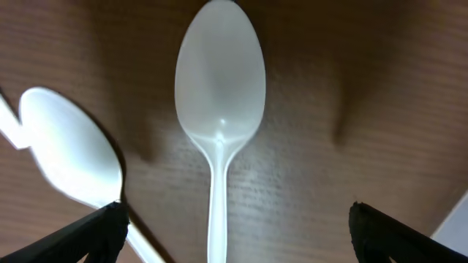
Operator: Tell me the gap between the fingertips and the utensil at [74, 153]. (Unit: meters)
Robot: Around 0.080 m.
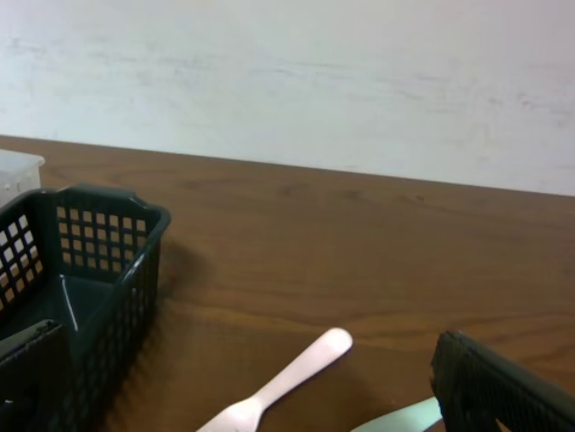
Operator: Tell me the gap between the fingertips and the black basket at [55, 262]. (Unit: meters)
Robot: Around 0.305 m.
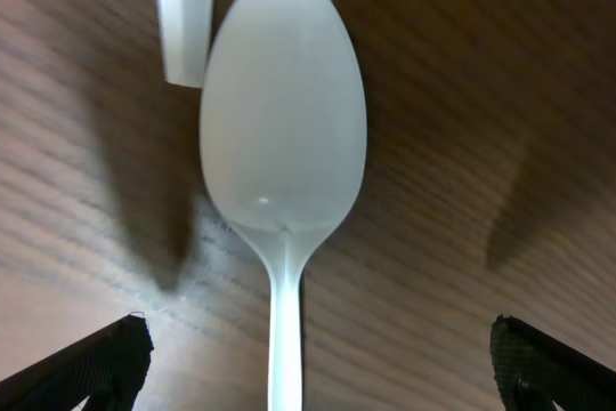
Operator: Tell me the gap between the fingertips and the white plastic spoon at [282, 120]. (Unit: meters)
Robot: Around 0.055 m.
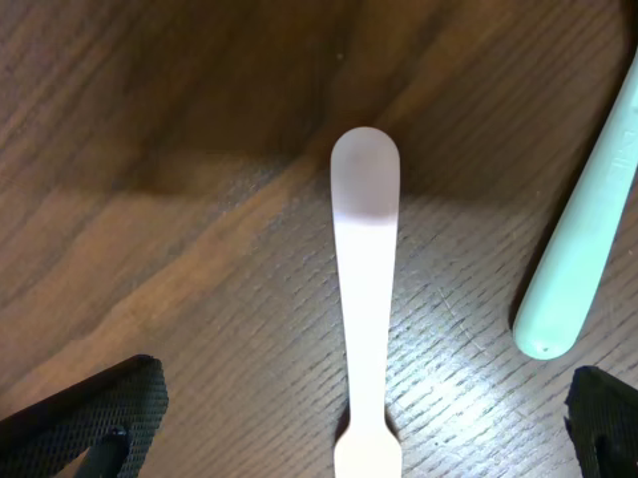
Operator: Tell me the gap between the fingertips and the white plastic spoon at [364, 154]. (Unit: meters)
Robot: Around 0.074 m.
